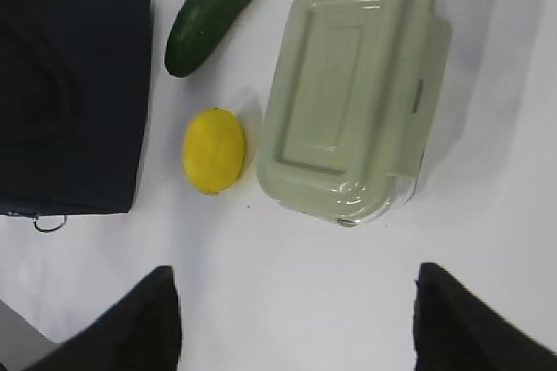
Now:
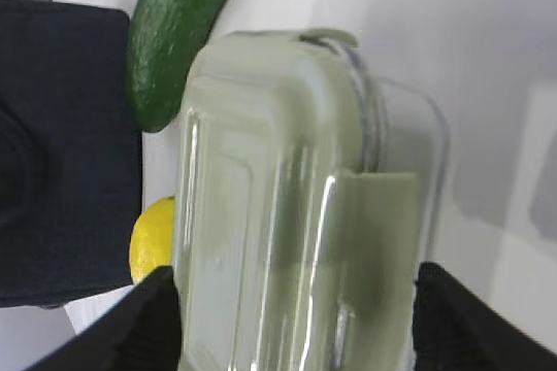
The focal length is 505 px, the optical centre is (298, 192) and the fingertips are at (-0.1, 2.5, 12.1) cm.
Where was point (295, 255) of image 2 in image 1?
[398, 56]
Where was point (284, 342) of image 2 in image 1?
[387, 99]
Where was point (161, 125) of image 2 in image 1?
[189, 71]
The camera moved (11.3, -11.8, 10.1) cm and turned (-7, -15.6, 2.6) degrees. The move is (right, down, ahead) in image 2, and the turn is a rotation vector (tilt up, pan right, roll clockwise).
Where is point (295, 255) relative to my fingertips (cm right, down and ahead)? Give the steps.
In image 1: (398, 56)
Lens distortion: small
Corrected for the turn = (398, 56) rotated by (7, 15.6, -2.6) degrees = (553, -39)
Parallax in y = -39 - 255 = -294 px
Pixels from centre = -39 - 192 = -231 px
Depth = (focal length * move down - pixels from centre * move ahead) / parallax = (505 * (-11.8) - (-231) * 10.1) / (-294) = (-5959 - (-2333.1)) / (-294) = -3625.9 / (-294) = 12.3 cm
Right of the camera = (x - centre x) * depth / focal length = (295 - 298) * 12.3 / 505 = -0.1 cm
Down from the camera = (y - centre y) * depth / focal length = (255 - 192) * 12.3 / 505 = 1.5 cm
From the fingertips = (right, down, depth) - fingertips = (-0.1, 1.5, 12.3) - (-0.1, 2.5, 12.1) = (0.0, -1.0, 0.2) cm
Would the fingertips close on that exact spot? maybe
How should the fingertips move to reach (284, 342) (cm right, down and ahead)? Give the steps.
In image 1: (387, 99)
Lens distortion: small
Corrected for the turn = (387, 99) rotated by (7, 15.6, -2.6) degrees = (539, 13)
Parallax in y = 13 - 342 = -329 px
Pixels from centre = 13 - 192 = -179 px
Depth = (focal length * move down - pixels from centre * move ahead) / parallax = (505 * (-11.8) - (-179) * 10.1) / (-329) = (-5959 - (-1807.9)) / (-329) = -4151.1 / (-329) = 12.6 cm
Right of the camera = (x - centre x) * depth / focal length = (284 - 298) * 12.6 / 505 = -0.3 cm
Down from the camera = (y - centre y) * depth / focal length = (342 - 192) * 12.6 / 505 = 3.7 cm
From the fingertips = (right, down, depth) - fingertips = (-0.3, 3.7, 12.6) - (-0.1, 2.5, 12.1) = (-0.2, 1.2, 0.5) cm
Would the fingertips close on that exact spot? maybe
